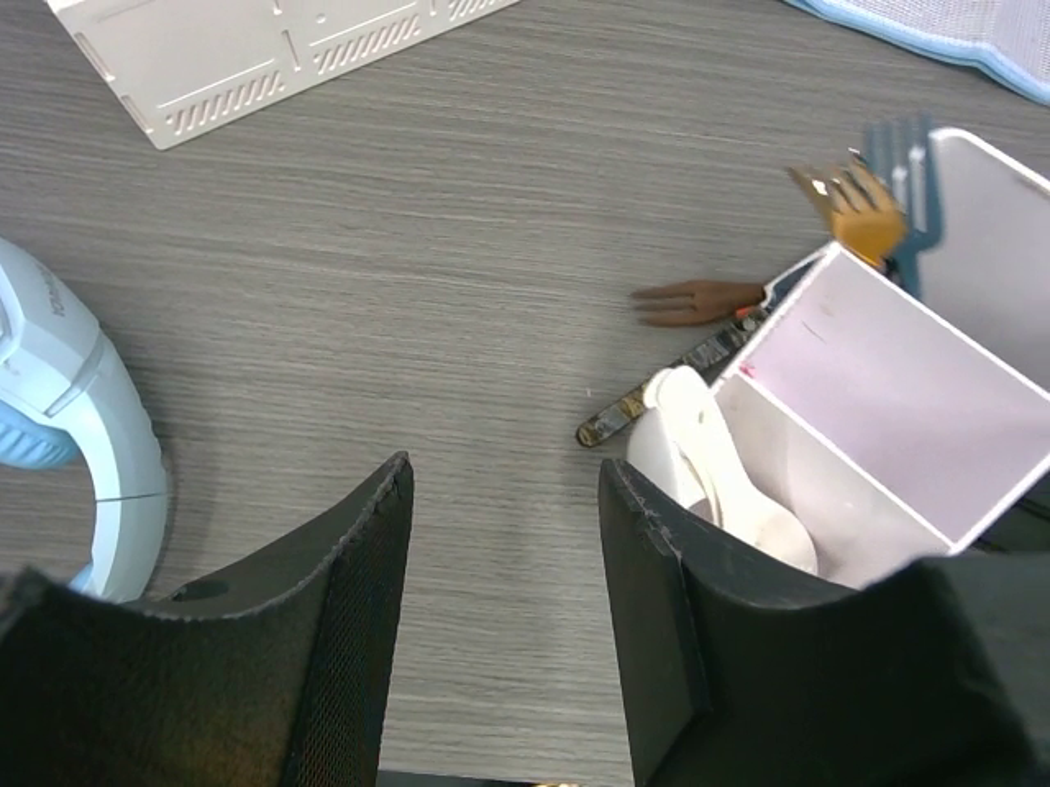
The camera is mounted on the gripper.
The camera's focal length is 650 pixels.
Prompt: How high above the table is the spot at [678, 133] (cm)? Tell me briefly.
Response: It's 0.0 centimeters up.

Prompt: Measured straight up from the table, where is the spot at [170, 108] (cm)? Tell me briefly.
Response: It's 2.4 centimeters up.

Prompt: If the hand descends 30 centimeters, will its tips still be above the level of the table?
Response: No.

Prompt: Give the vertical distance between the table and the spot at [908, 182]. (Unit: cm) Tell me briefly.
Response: It's 12.0 centimeters up.

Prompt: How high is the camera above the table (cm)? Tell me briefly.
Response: The camera is at 30.1 centimeters.

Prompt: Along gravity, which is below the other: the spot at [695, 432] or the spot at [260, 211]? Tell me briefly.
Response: It's the spot at [260, 211].

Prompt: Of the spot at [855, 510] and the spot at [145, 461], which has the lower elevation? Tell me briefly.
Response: The spot at [145, 461] is lower.

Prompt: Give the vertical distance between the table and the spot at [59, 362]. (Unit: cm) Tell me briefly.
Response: It's 6.8 centimeters up.

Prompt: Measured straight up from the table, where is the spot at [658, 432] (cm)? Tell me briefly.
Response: Its height is 9.4 centimeters.

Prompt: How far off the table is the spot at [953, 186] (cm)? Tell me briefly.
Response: Its height is 11.4 centimeters.

